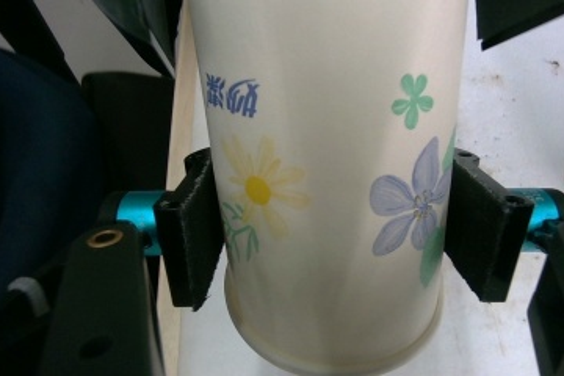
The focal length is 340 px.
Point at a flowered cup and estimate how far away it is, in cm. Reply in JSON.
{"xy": [329, 74], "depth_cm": 6.2}
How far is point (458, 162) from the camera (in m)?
0.10
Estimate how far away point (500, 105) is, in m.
0.23
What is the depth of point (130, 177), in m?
0.30
